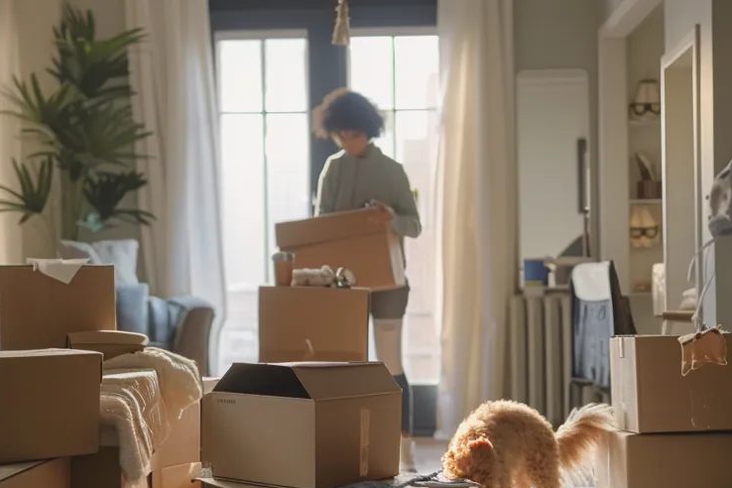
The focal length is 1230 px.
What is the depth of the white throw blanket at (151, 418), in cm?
296.9
